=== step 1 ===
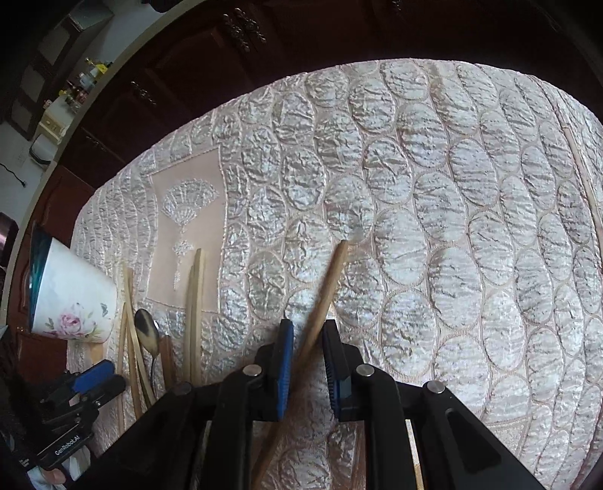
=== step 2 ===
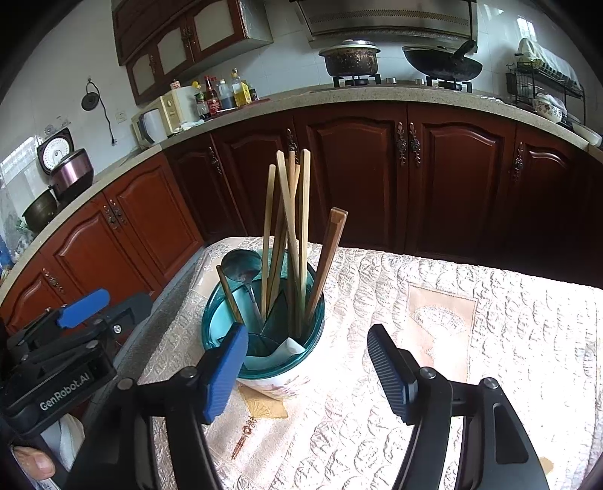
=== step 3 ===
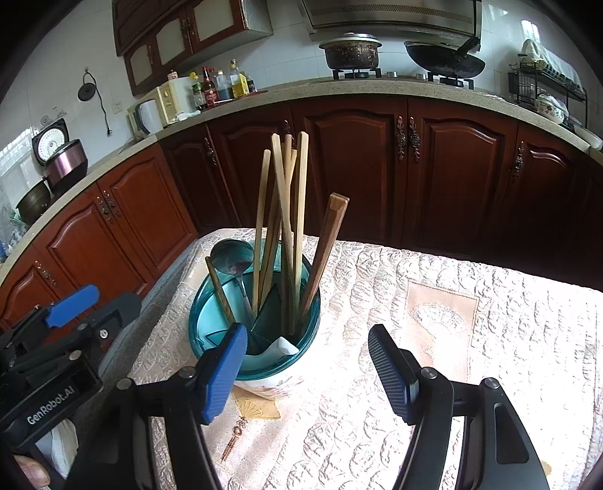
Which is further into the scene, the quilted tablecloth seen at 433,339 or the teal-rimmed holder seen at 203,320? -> The quilted tablecloth
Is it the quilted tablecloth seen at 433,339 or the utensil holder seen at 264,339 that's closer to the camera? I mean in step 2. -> The utensil holder
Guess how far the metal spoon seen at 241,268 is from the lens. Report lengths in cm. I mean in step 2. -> Around 22.1 cm
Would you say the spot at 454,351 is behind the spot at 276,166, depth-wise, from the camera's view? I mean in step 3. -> Yep
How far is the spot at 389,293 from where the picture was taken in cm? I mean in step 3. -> Around 28.2 cm
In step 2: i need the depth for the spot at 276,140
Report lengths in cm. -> Around 79.0 cm
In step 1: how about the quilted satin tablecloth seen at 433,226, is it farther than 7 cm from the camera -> Yep
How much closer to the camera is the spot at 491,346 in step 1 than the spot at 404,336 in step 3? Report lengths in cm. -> 17.0 cm
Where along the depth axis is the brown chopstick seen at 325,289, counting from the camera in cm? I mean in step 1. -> Around 12.8 cm
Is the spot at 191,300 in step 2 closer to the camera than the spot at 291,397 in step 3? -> Nope
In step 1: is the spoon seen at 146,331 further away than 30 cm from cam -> Nope
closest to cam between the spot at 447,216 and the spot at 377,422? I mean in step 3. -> The spot at 377,422
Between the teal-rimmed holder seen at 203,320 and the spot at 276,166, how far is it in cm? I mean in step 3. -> Around 15.0 cm
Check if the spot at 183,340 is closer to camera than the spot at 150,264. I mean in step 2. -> Yep
